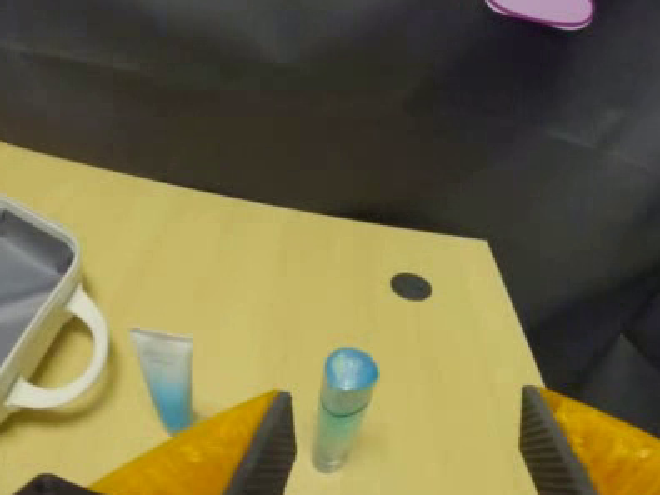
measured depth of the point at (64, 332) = 52 centimetres
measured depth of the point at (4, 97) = 70 centimetres
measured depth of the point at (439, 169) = 78 centimetres
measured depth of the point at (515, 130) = 73 centimetres
